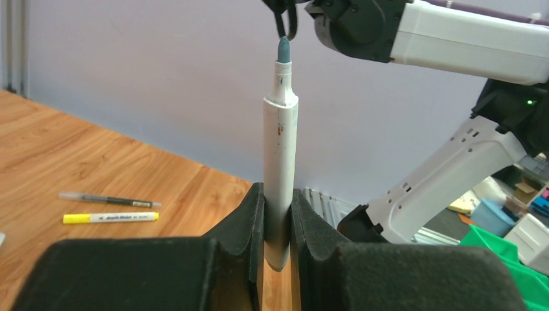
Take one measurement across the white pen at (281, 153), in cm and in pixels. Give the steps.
Real size: about 1.2 cm
Edges: (263, 153), (295, 153)
Size in the image = 295 - 263 = 32 px
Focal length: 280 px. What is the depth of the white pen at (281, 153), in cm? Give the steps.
Depth = focal length * real size / size in the image = 280 * 1.2 / 32 = 10.5 cm
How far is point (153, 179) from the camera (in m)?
0.528
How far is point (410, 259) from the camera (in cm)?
3.3
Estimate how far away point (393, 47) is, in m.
0.257
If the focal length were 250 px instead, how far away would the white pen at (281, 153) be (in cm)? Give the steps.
Depth = focal length * real size / size in the image = 250 * 1.2 / 32 = 9.4 cm
